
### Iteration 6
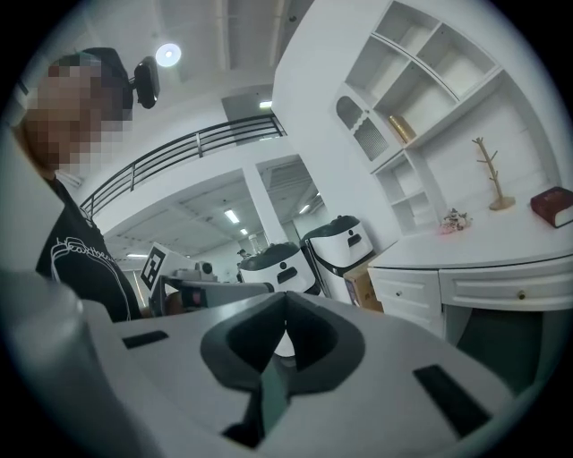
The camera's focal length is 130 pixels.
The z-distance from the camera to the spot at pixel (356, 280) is 769 millimeters.
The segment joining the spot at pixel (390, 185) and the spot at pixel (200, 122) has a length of 3504 millimeters.

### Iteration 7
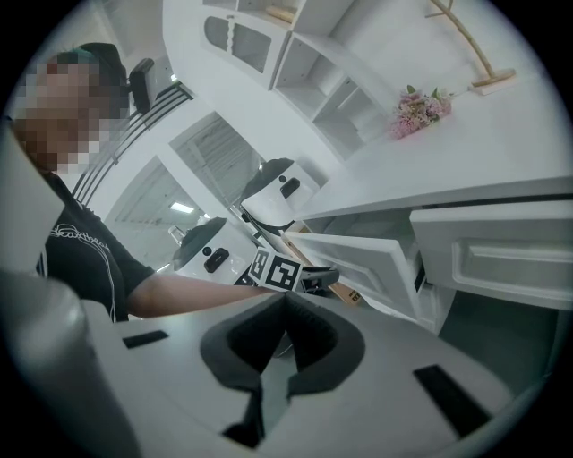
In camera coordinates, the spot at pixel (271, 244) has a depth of 1164 millimeters.
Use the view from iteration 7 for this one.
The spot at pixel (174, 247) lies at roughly 4272 millimeters from the camera.
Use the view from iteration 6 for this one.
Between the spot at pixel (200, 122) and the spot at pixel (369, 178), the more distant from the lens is the spot at pixel (200, 122).
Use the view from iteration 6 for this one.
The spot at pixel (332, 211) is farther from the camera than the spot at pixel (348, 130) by 1056 millimeters.
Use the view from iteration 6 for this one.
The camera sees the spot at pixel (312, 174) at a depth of 2044 millimeters.
